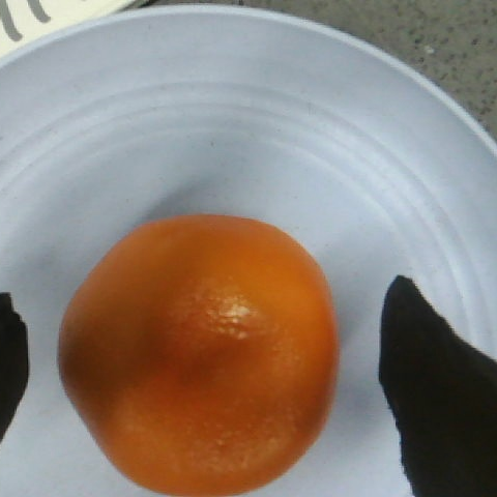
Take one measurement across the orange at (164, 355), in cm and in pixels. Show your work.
Physical span: about 6.8 cm
Opposite edges: (59, 355), (337, 355)
Span in the image = 337 - 59 = 278 px
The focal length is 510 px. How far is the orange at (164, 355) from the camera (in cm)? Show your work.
Depth = focal length * physical span / span in the image = 510 * 6.8 / 278 = 12.5 cm
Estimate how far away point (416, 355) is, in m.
0.090
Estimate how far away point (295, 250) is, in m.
0.133
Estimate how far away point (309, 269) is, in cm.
13.0
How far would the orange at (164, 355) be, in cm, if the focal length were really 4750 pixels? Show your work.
Depth = focal length * physical span / span in the image = 4750 * 6.8 / 278 = 116.2 cm
